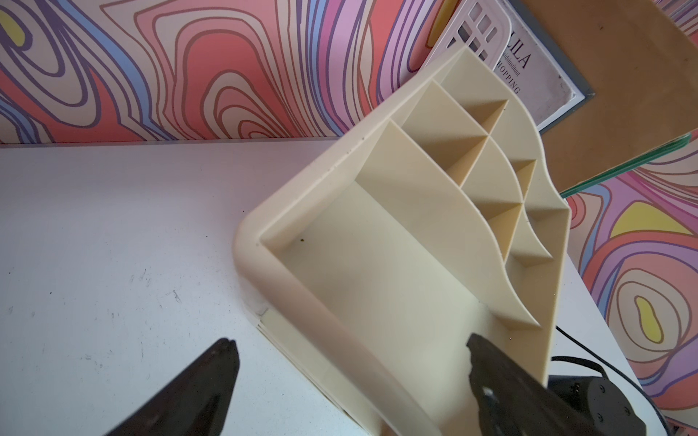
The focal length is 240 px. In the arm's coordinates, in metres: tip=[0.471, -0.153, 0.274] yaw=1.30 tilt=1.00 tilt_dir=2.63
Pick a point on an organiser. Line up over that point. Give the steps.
Organiser: at (403, 250)
Going straight down, the gripper lands at: (349, 352)
Offset right in the image ≈ 0.046 m
Offset up in the image ≈ 0.054 m
Image right, in the arm's axes = (cos(yaw), sin(yaw)) = (cos(1.30), sin(1.30)) = (0.267, 0.964)
Image up, in the arm's axes = (-sin(yaw), cos(yaw)) = (-0.964, 0.267)
Move = offset right × image right + offset up × image up = 0.046 × (0.267, 0.964) + 0.054 × (-0.964, 0.267) = (-0.040, 0.059) m
Target = tip + move = (0.471, -0.153) + (-0.040, 0.059) = (0.431, -0.094) m
Length of the move = √((-0.040)² + 0.059²) = 0.071 m
Lined up already (within 0.02 m)? 0.071 ≥ 0.02, so no
